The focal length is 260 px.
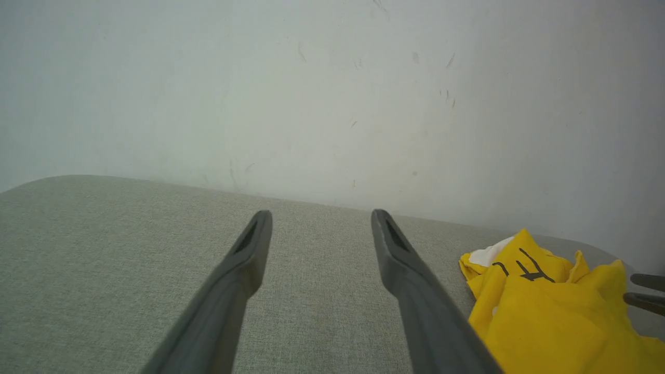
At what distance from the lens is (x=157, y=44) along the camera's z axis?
439 millimetres

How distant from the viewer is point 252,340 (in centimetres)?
19.7

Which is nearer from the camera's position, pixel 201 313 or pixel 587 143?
pixel 201 313

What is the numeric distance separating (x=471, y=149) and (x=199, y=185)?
22.71 inches

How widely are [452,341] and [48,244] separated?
370 mm

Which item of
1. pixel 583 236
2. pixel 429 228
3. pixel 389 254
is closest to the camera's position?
pixel 389 254

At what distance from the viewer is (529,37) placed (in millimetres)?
444

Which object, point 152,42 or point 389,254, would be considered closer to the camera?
point 389,254

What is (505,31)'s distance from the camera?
440 millimetres

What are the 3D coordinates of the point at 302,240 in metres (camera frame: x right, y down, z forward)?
(-0.036, 0.074, 0.321)

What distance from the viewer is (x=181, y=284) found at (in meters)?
0.231

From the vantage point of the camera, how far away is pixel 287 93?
0.479 metres

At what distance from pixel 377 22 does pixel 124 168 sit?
0.575 meters

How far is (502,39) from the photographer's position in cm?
44.5

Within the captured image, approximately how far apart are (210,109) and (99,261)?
0.326 m

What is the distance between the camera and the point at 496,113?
0.501 m

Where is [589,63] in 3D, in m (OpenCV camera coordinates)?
(0.486, -0.220, 0.462)

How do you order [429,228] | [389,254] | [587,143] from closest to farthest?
1. [389,254]
2. [429,228]
3. [587,143]

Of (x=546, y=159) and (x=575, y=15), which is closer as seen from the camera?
(x=575, y=15)

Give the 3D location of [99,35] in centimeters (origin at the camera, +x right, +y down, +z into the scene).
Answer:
(-40.2, -25.2, 42.9)

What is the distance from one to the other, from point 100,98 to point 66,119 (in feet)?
0.302

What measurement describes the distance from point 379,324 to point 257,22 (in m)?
0.470

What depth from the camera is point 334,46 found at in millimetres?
447
